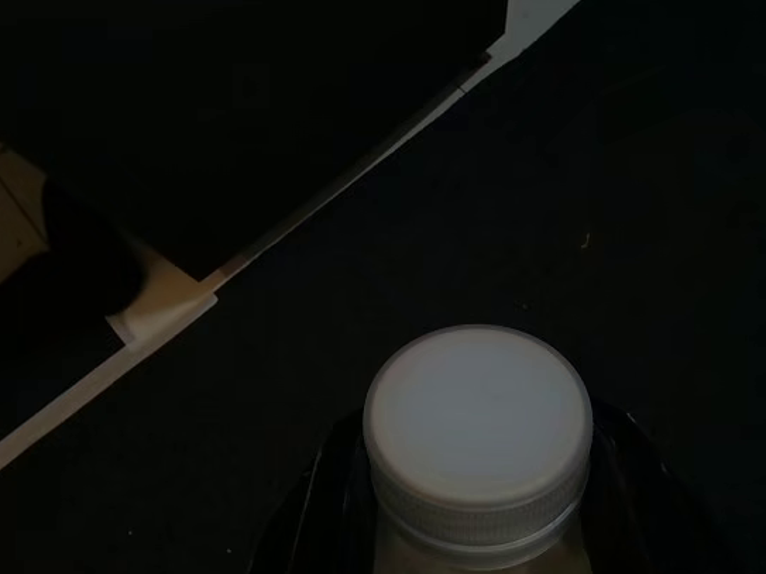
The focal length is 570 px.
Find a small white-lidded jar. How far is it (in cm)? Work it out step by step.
Position in the image: (477, 416)
Endpoints: (374, 489), (583, 487)
Apparent size = √((583 - 374)² + (489 - 487)²) = 209 px
Actual size ≈ 3.0 cm
Depth = focal length · actual size / apparent size = 570 · 3.0 / 209 = 8.2 cm
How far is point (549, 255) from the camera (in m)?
0.660
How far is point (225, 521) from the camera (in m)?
0.619
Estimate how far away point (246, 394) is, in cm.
64.7
